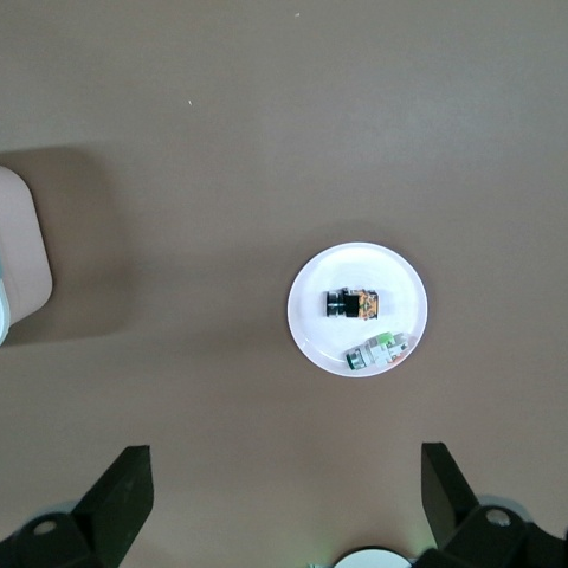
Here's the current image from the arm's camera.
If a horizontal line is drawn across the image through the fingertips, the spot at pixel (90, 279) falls above it.
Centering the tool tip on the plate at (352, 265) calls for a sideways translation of 62mm to the right.
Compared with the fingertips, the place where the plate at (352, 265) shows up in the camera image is higher.
